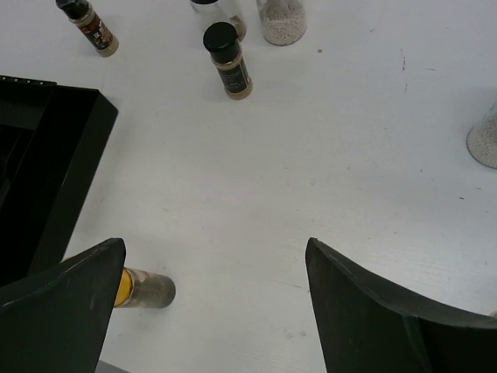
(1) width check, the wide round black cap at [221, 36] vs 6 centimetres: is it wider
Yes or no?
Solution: no
